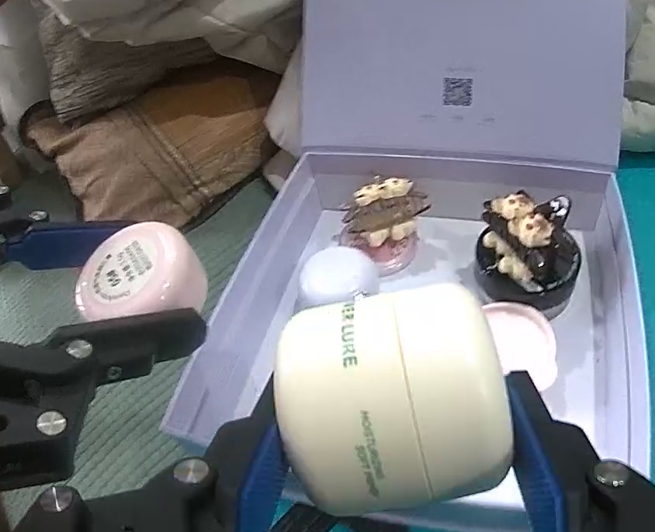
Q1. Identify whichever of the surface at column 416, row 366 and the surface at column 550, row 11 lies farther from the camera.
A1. The surface at column 550, row 11

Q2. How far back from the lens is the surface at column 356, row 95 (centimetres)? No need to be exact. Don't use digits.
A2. Thirty-two centimetres

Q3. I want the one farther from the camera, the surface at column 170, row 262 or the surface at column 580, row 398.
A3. The surface at column 580, row 398

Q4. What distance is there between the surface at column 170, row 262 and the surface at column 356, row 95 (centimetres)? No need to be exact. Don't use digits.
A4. Twenty-one centimetres

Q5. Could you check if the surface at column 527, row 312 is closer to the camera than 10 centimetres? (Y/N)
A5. N

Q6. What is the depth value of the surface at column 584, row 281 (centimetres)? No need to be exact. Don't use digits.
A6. Twenty-eight centimetres

